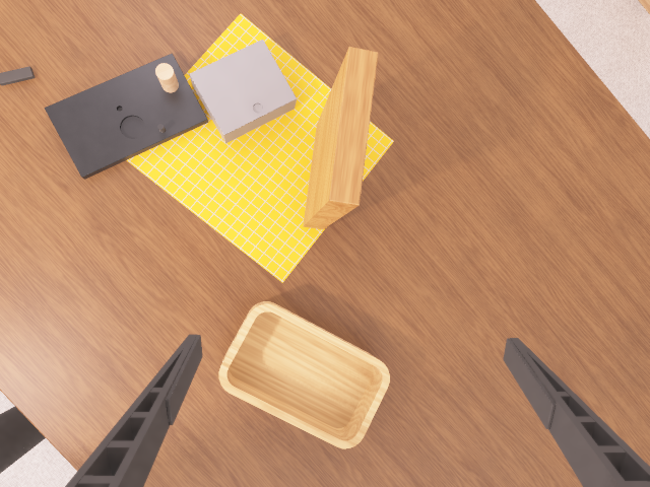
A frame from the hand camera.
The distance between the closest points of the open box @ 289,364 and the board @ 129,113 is 9.3 inches.
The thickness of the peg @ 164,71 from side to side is 0.8 inches.
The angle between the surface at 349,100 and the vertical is 90°.
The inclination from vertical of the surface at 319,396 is 90°.
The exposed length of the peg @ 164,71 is 1.5 inches.
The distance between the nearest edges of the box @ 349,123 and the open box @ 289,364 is 4.2 inches.
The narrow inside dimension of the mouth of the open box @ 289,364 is 3.7 inches.
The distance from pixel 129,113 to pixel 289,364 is 14.6 inches.
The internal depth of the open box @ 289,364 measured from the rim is 1.8 inches.
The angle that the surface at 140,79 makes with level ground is 0°.
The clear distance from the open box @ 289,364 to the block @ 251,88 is 8.3 inches.
